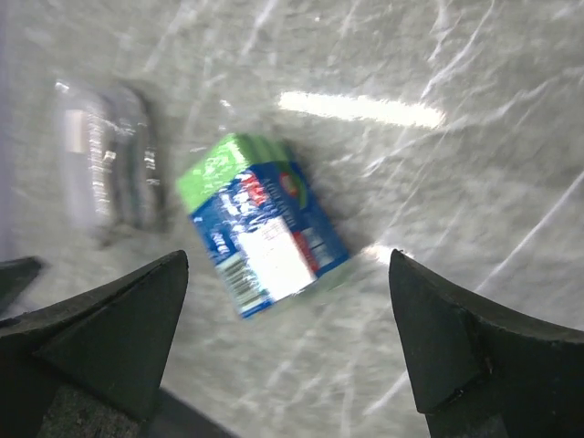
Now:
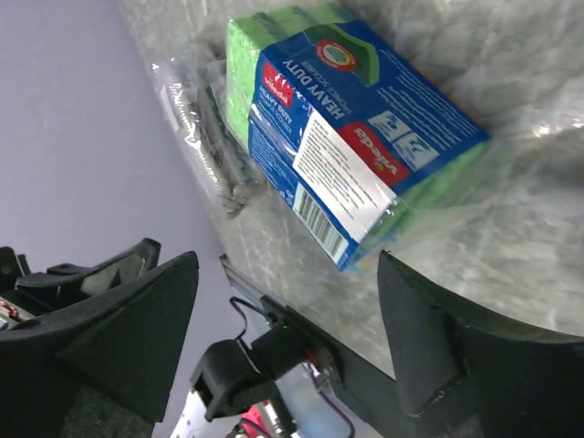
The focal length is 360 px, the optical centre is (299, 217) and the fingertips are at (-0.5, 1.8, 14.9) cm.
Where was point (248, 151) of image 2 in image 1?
[191, 214]
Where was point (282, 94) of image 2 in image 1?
[256, 197]
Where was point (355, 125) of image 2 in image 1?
[298, 232]
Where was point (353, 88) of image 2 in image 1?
[295, 208]
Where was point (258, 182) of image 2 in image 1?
[142, 224]
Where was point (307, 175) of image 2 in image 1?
[251, 250]
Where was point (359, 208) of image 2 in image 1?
[285, 281]
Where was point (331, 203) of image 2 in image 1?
[263, 272]
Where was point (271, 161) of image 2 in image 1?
[214, 229]
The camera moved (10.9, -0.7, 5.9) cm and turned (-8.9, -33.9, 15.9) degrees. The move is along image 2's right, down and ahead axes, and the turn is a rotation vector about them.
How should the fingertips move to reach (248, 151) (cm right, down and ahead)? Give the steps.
Match in image 1: (191, 214)
Lens distortion: small
Corrected for the turn = (191, 214) rotated by (8.9, 33.9, -15.9) degrees = (403, 156)
Shift in x = 403 - 248 = 155 px
Pixels from centre = 403 - 299 = 104 px
Depth = (focal length * move right - pixels from centre * move ahead) / shift = (360 * 10.9 - 104 * 5.9) / 155 = (3924 - 613.6) / 155 = 3310.4 / 155 = 21.4 cm
Right of the camera = (x - centre x) * depth / focal length = (248 - 299) * 21.4 / 360 = -3.0 cm
Down from the camera = (y - centre y) * depth / focal length = (151 - 217) * 21.4 / 360 = -3.9 cm
From the fingertips = (right, down, depth) - fingertips = (-3.0, -3.9, 21.4) - (-0.5, 1.8, 14.9) = (-2.5, -5.7, 6.5) cm
Between the fingers? no
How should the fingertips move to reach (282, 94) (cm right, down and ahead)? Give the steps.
Match in image 1: (256, 197)
Lens distortion: small
Corrected for the turn = (256, 197) rotated by (8.9, 33.9, -15.9) degrees = (468, 115)
Shift in x = 468 - 282 = 186 px
Pixels from centre = 468 - 299 = 169 px
Depth = (focal length * move right - pixels from centre * move ahead) / shift = (360 * 10.9 - 169 * 5.9) / 186 = (3924 - 997.1) / 186 = 2926.9 / 186 = 15.7 cm
Right of the camera = (x - centre x) * depth / focal length = (282 - 299) * 15.7 / 360 = -0.7 cm
Down from the camera = (y - centre y) * depth / focal length = (94 - 217) * 15.7 / 360 = -5.4 cm
From the fingertips = (right, down, depth) - fingertips = (-0.7, -5.4, 15.7) - (-0.5, 1.8, 14.9) = (-0.2, -7.2, 0.8) cm
Between the fingers? no
